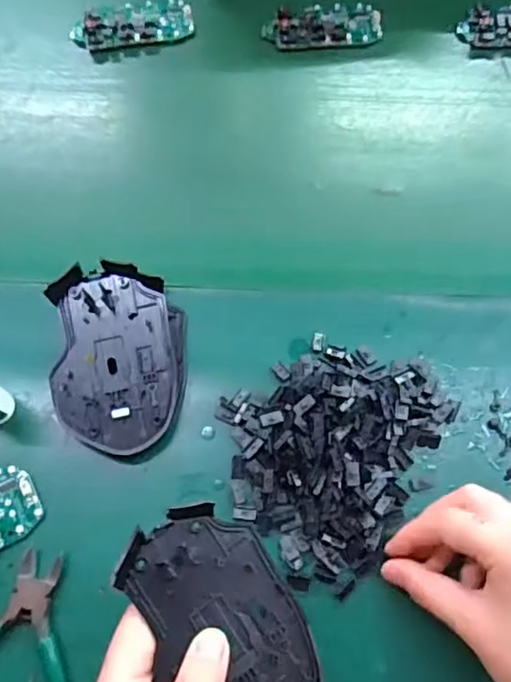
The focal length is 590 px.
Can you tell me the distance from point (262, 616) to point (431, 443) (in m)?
0.16

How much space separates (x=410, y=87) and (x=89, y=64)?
262 mm

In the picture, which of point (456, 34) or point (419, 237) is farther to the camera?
point (456, 34)

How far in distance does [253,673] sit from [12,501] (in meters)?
0.17

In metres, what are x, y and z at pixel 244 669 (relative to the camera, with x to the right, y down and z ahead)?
(-0.005, 0.152, 0.266)

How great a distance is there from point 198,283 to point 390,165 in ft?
0.58

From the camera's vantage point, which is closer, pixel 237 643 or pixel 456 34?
pixel 237 643

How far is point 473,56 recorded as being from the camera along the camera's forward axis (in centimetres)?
51.5

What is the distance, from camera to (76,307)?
37.6 centimetres

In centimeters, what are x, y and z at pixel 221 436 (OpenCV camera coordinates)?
(-2.1, 6.0, 36.9)

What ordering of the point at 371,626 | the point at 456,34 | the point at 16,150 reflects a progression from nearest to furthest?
the point at 371,626, the point at 16,150, the point at 456,34

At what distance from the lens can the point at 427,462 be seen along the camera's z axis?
36.2 centimetres

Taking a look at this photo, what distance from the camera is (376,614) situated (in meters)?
0.33

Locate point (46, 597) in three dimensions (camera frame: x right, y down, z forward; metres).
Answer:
(-0.117, 0.143, 0.326)

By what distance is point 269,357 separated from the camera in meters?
0.39

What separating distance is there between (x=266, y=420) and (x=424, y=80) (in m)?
0.32

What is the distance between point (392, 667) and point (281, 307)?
0.758 feet

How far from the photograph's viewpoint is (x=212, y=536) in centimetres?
28.5

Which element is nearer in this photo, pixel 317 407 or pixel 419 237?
pixel 317 407

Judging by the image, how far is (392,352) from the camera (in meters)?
0.39

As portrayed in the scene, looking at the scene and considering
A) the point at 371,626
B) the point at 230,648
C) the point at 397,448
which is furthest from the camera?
the point at 397,448

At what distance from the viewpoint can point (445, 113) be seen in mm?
481

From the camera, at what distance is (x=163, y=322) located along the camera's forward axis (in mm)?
374
